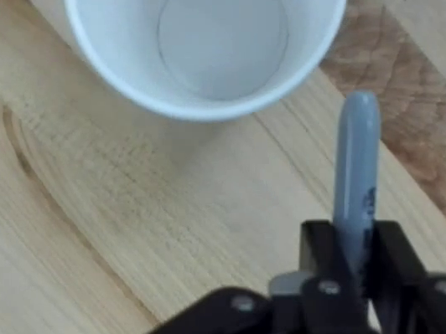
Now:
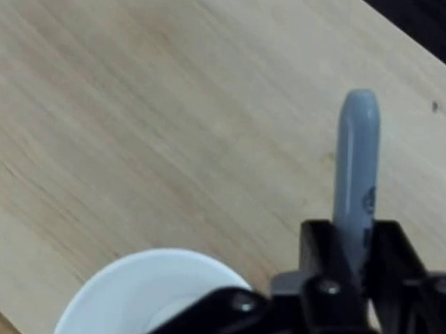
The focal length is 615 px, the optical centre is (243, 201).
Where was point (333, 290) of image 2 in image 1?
on the gripper
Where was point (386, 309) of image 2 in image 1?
on the gripper
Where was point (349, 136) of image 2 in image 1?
moved
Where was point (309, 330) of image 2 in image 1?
on the gripper
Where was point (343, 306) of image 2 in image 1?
on the gripper
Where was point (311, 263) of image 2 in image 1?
on the gripper
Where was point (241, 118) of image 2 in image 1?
out of view
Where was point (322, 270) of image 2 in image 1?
on the gripper
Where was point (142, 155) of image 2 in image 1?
out of view
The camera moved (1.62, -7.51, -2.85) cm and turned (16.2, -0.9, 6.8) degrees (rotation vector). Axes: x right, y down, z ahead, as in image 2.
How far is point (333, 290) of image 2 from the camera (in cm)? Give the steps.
Match in image 1: it moves with the camera, so can't triangulate
Estimated depth ≈ 12.6 cm
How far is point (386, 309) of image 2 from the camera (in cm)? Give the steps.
Match in image 1: it moves with the camera, so can't triangulate
Estimated depth ≈ 14.9 cm
